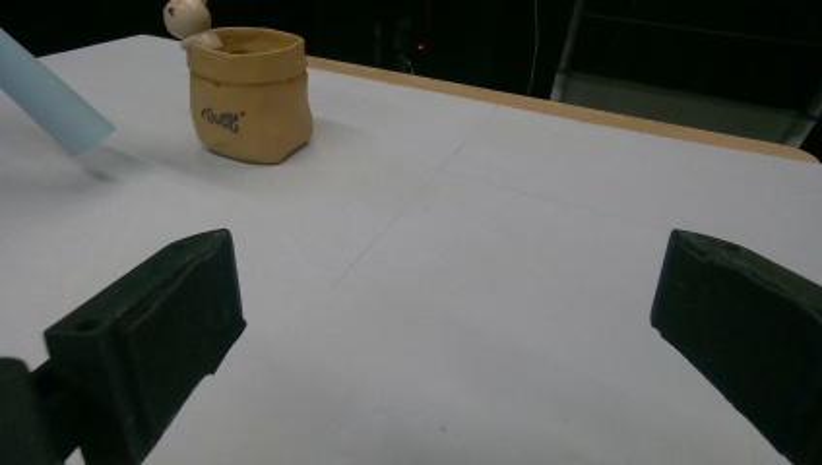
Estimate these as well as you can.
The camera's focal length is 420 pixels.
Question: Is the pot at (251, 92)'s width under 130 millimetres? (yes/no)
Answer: yes

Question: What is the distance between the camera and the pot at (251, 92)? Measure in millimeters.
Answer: 268

